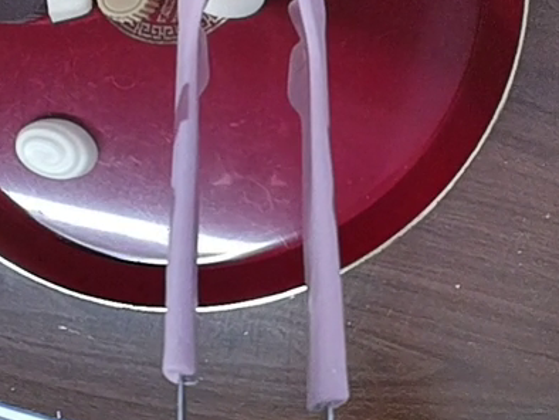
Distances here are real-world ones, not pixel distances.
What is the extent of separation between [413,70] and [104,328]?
20.2 centimetres

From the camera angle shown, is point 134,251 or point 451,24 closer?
point 451,24

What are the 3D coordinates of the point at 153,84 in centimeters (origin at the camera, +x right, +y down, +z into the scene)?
(-5.4, -5.5, 20.1)

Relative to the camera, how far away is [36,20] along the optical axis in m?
0.187

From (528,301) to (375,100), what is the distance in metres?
0.149

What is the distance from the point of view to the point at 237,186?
0.218 m

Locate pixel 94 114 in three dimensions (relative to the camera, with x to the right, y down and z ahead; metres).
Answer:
(-0.082, -0.044, 0.203)

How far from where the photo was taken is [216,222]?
22.3 centimetres

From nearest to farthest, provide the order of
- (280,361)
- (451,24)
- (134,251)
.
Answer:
(451,24) → (134,251) → (280,361)

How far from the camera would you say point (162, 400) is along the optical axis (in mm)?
258

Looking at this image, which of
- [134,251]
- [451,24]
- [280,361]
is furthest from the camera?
[280,361]

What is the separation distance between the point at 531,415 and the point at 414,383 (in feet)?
0.343

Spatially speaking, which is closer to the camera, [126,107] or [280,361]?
[126,107]

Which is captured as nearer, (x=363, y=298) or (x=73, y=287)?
(x=73, y=287)

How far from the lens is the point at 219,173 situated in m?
0.216

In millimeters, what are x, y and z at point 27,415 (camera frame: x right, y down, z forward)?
(-160, 130, 258)

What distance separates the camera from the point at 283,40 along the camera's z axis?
0.653ft

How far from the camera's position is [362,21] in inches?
7.80

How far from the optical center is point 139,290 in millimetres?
215

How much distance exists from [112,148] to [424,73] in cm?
14.5

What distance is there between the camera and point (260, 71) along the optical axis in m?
0.203

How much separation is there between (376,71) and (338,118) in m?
0.027
